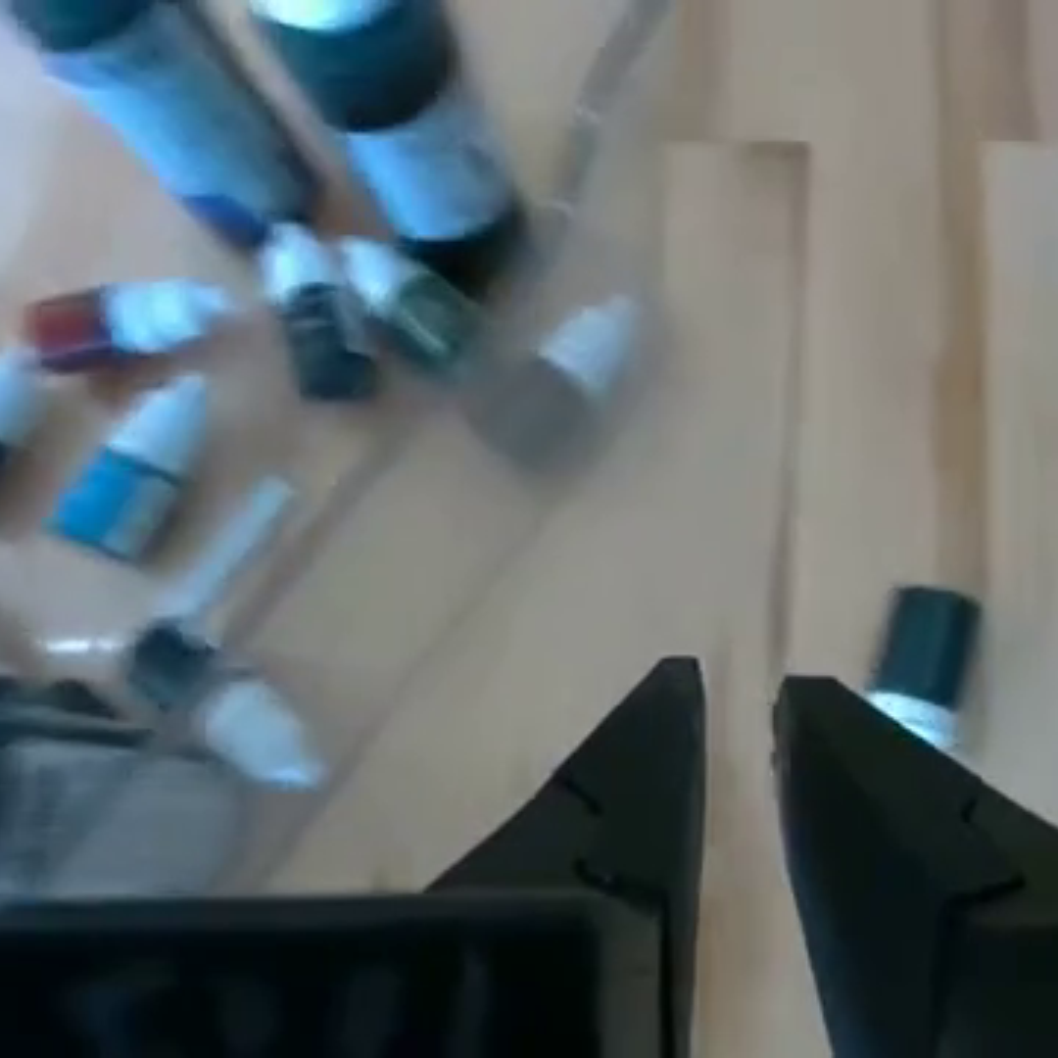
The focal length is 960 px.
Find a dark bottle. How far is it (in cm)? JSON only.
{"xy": [368, 48], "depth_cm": 17.1}
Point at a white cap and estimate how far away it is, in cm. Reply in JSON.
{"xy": [166, 424], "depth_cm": 23.7}
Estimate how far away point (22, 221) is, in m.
0.270
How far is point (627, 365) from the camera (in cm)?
23.6
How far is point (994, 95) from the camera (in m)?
0.247
